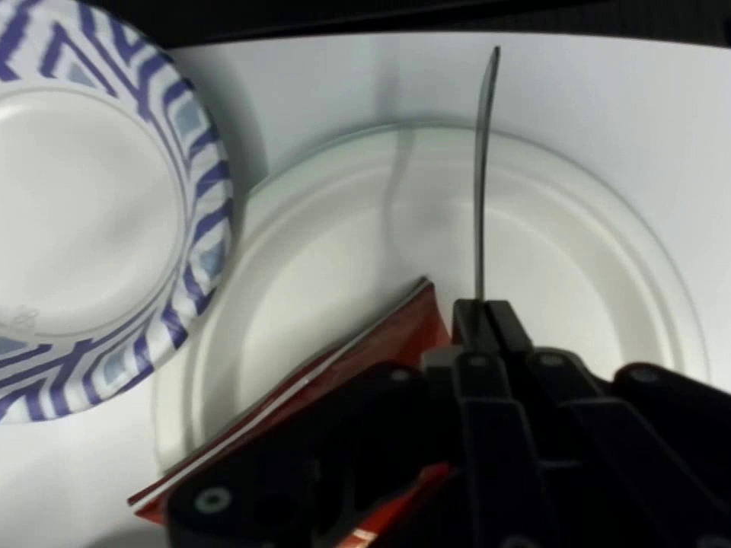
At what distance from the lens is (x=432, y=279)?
238mm

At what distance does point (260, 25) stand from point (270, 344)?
0.440ft

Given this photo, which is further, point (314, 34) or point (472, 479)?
point (314, 34)

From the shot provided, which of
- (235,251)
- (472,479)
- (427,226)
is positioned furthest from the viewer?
(427,226)

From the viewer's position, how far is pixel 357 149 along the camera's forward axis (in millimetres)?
224

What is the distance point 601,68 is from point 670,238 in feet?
0.267

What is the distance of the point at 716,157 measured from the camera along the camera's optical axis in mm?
245

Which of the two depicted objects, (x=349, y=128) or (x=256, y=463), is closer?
(x=256, y=463)

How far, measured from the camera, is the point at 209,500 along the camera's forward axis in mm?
85

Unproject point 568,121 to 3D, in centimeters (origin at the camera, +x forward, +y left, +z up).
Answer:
(24.4, -8.9, 6.7)

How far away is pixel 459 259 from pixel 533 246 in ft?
0.108

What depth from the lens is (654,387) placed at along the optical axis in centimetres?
11.5

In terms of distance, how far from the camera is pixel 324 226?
0.233 meters

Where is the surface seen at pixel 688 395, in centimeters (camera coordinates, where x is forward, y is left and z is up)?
(11.1, -6.5, -2.5)

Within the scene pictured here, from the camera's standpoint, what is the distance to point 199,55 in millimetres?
236

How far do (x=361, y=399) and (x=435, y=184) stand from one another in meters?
0.142

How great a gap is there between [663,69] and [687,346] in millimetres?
123

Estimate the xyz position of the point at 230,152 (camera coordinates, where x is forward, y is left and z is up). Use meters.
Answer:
(0.236, 0.057, 0.051)

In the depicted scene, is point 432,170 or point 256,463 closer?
point 256,463

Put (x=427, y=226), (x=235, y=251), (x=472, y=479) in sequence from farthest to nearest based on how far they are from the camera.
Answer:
(x=427, y=226), (x=235, y=251), (x=472, y=479)

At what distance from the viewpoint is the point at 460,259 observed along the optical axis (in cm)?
23.9

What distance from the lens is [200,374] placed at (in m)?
0.219

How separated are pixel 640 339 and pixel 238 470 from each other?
0.653 ft
